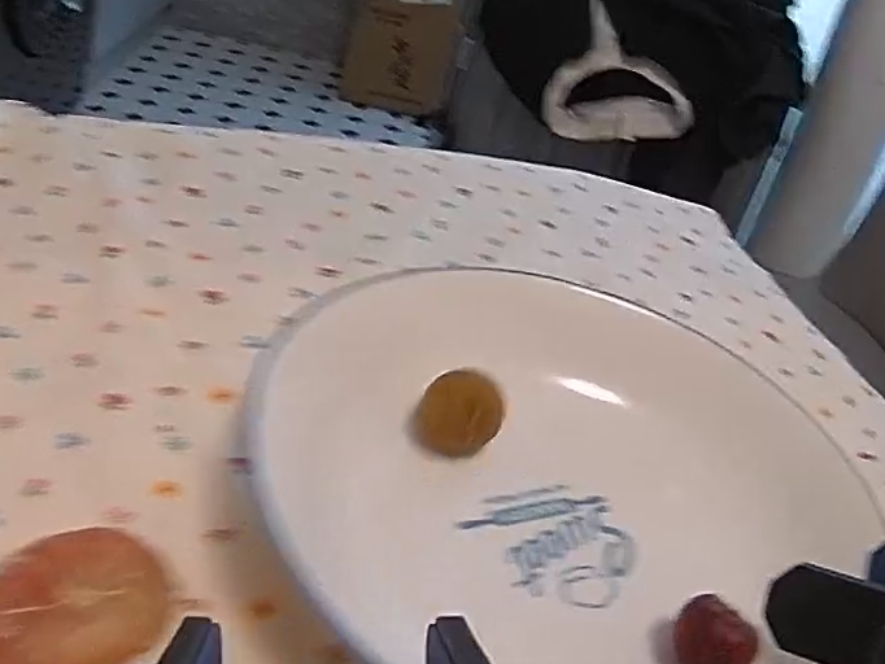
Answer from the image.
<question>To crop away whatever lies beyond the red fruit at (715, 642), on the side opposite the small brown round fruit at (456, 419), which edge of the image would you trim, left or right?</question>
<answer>right</answer>
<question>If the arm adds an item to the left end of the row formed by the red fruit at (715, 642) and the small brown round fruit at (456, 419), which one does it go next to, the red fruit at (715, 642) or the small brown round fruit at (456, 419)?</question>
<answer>the small brown round fruit</answer>
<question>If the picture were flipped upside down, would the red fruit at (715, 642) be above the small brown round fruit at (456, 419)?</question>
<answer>yes</answer>
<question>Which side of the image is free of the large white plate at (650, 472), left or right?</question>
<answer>left</answer>
